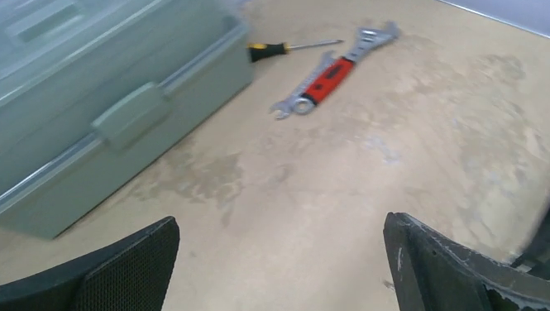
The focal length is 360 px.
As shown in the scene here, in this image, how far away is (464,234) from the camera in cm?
42.0

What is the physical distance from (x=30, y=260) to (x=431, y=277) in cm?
58.1

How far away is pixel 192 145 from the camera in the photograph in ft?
1.893

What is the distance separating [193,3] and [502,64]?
19.06 inches

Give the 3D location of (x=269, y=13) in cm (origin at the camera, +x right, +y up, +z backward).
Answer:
(-1.0, 28.9, -73.2)

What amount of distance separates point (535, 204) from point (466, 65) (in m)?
0.254

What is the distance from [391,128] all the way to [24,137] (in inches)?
18.45

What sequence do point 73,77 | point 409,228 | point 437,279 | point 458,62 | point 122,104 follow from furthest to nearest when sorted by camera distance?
point 458,62
point 122,104
point 73,77
point 409,228
point 437,279

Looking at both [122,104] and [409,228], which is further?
[122,104]

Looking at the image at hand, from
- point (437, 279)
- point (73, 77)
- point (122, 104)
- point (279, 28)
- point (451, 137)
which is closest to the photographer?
point (437, 279)

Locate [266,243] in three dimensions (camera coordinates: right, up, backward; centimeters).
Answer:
(-1.0, -11.4, -46.5)

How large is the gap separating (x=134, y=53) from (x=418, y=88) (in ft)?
1.360

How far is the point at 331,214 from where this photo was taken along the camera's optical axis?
469 mm

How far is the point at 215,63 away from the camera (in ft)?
1.751

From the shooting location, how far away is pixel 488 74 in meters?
0.544

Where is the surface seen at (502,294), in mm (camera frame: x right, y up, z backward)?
(46, -28, -68)

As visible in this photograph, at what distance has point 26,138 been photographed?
16.78 inches

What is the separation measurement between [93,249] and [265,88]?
0.355m

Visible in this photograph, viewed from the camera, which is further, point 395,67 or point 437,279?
point 395,67

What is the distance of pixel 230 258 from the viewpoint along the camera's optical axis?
46.3 centimetres

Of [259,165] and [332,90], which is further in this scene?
[332,90]

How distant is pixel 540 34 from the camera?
0.580m

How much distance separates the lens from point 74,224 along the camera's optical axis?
0.538 meters
